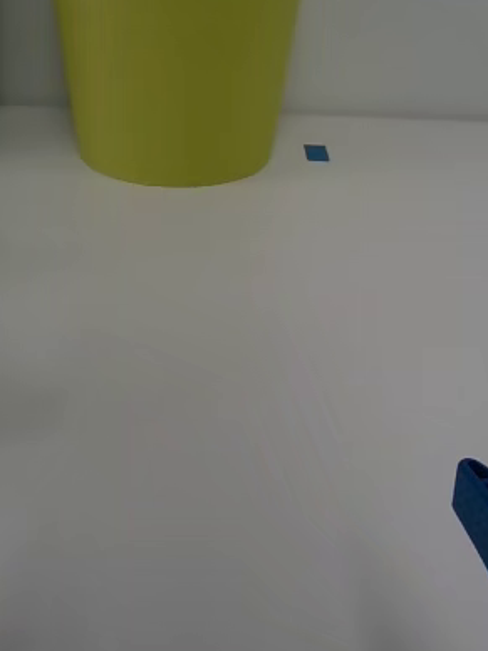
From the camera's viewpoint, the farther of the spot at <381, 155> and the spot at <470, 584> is the spot at <381, 155>.
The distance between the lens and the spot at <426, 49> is 24.2 inches.
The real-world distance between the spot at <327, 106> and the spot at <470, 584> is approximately 20.3 inches.
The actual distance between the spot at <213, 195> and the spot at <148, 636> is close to 12.9 inches.
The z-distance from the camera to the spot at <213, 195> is 18.6 inches.
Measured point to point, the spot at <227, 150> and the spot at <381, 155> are 6.2 inches apart.
